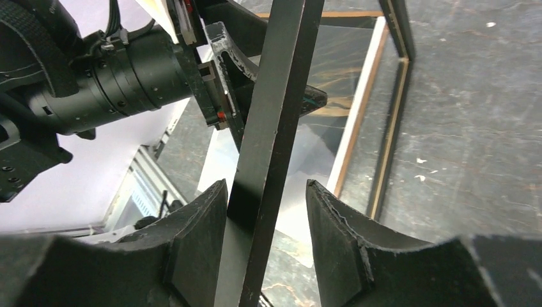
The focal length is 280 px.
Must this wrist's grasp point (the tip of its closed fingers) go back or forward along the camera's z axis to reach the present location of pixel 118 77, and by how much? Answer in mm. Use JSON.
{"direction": "forward", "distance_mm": 38}

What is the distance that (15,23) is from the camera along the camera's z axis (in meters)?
0.138

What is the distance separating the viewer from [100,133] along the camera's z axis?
0.672 m

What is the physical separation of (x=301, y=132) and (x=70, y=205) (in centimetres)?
65.0

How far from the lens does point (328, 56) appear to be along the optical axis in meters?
0.490

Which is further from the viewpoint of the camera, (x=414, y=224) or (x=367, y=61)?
(x=367, y=61)

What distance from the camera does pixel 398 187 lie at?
1.336 feet

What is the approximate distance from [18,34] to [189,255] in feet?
0.510

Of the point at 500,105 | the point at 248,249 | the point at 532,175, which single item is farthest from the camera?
the point at 500,105

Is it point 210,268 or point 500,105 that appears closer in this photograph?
point 210,268

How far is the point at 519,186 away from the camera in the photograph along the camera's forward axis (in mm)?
335

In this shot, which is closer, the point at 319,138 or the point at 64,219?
the point at 319,138

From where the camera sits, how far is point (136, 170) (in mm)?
759

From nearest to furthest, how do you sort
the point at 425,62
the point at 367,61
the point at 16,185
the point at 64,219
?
the point at 16,185 < the point at 425,62 < the point at 367,61 < the point at 64,219

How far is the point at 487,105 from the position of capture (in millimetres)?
361

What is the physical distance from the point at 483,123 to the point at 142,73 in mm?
408

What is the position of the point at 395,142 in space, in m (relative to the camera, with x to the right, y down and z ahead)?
(0.190, -0.018, 0.416)

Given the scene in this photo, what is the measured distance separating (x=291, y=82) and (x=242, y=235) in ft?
0.234

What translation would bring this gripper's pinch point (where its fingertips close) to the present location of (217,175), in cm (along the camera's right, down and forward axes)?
(-11.0, 2.9, 44.7)

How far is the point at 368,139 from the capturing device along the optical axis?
439 millimetres

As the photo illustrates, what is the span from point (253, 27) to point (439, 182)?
1.052ft

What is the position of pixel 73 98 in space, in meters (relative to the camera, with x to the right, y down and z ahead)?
(-0.134, -0.038, 0.187)

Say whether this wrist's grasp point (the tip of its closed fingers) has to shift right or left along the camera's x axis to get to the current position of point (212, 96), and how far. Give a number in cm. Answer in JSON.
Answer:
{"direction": "left", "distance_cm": 4.1}

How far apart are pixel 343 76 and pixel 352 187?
189 mm

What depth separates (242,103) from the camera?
0.610 ft

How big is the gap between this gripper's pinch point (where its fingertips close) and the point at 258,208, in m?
0.029

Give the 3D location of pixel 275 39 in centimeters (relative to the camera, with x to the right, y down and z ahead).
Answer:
(0.3, -5.3, 12.8)
